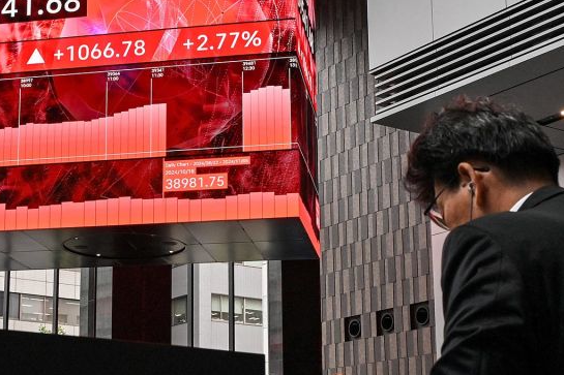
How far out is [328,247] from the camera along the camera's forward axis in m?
15.7

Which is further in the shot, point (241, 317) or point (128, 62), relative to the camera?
point (241, 317)

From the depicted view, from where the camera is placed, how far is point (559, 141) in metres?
9.56

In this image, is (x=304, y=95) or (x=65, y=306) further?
(x=65, y=306)

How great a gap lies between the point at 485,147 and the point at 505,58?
6.97 metres

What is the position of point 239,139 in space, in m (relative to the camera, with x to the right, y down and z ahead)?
(-0.32, -0.35, 8.02)

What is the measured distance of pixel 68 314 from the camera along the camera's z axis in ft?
46.4

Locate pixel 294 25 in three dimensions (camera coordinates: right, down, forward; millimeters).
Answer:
(91, -1239, 8289)

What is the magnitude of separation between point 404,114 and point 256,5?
5.50ft

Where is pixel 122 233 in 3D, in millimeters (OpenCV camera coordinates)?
(-1245, 363, 8213)

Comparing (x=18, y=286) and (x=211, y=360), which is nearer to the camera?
(x=211, y=360)

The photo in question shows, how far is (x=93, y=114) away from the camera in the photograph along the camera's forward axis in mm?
8200

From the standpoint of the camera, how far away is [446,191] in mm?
1492

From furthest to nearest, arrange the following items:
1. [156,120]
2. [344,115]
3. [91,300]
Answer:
1. [344,115]
2. [91,300]
3. [156,120]

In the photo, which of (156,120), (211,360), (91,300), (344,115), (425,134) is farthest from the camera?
(344,115)

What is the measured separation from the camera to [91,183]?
809 centimetres

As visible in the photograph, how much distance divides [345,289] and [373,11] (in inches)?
250

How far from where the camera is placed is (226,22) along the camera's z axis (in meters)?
8.33

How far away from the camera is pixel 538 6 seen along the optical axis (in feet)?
26.2

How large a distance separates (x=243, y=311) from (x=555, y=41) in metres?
8.71

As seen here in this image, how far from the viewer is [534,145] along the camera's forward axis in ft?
4.74

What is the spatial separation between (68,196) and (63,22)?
1.44m

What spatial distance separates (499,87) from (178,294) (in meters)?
7.47
